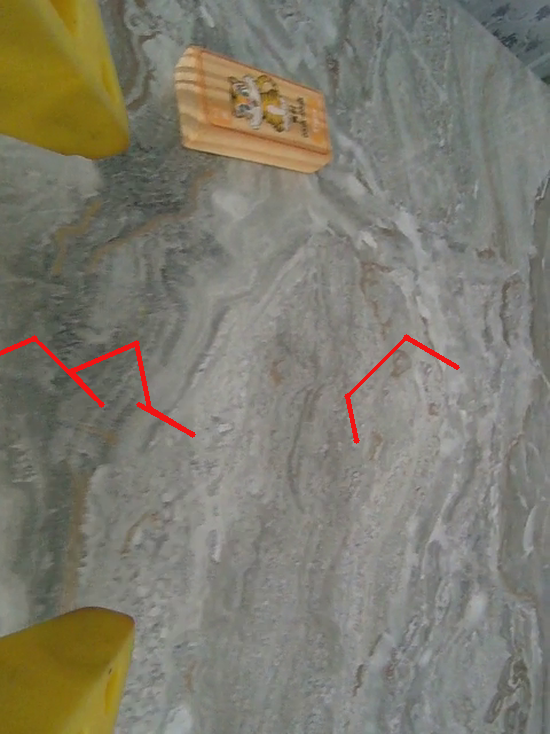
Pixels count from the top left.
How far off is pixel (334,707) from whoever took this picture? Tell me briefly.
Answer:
Along the camera's viewing axis, pixel (334,707) is 17.8 cm out.
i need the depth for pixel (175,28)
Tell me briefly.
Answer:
Pixel (175,28) has a depth from the camera of 16.2 cm.
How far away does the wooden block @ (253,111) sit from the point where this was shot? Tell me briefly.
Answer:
The camera sees the wooden block @ (253,111) at a depth of 16.3 cm.
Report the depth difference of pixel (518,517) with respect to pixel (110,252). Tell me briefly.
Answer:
Relative to the camera, pixel (518,517) is deeper than pixel (110,252) by 13.3 cm.
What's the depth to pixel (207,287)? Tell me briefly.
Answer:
The camera is separated from pixel (207,287) by 16.1 cm.
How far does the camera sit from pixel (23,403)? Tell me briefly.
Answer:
Relative to the camera, pixel (23,403) sits at a depth of 12.4 cm.
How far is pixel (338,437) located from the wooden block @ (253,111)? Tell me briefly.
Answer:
The distance of pixel (338,437) from the wooden block @ (253,111) is about 13.1 cm.
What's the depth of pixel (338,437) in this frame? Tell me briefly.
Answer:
Pixel (338,437) is at a depth of 19.2 cm.
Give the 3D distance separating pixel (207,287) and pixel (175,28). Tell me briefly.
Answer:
Between pixel (207,287) and pixel (175,28), the distance is 9.6 cm.
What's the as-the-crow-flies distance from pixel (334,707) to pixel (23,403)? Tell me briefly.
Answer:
The distance separating pixel (334,707) and pixel (23,403) is roughly 16.5 cm.
